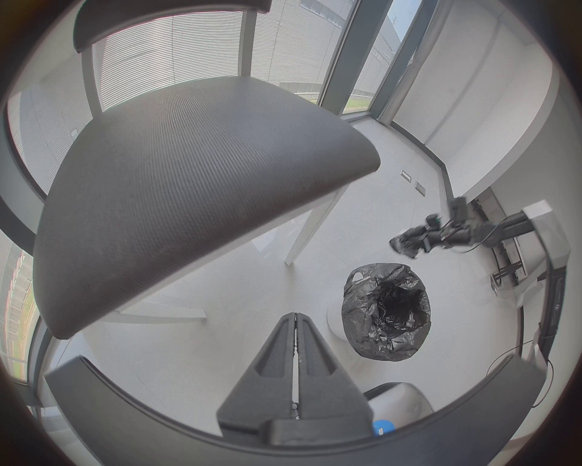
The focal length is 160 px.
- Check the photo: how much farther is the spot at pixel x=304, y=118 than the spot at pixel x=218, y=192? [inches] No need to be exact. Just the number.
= 3
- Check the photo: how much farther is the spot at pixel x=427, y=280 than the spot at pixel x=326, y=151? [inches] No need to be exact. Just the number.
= 20
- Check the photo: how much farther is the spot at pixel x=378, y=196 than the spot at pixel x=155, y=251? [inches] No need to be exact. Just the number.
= 31
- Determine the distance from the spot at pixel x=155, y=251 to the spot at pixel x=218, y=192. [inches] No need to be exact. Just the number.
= 2
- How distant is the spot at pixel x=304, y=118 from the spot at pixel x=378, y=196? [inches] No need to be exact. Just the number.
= 34
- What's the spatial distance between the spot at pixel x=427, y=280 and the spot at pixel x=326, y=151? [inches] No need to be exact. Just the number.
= 36
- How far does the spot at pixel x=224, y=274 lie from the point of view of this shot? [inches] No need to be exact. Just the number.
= 19
